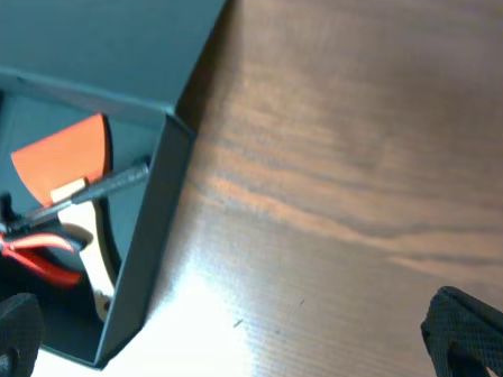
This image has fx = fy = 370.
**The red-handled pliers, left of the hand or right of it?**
left

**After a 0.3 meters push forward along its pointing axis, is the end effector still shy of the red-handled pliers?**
no

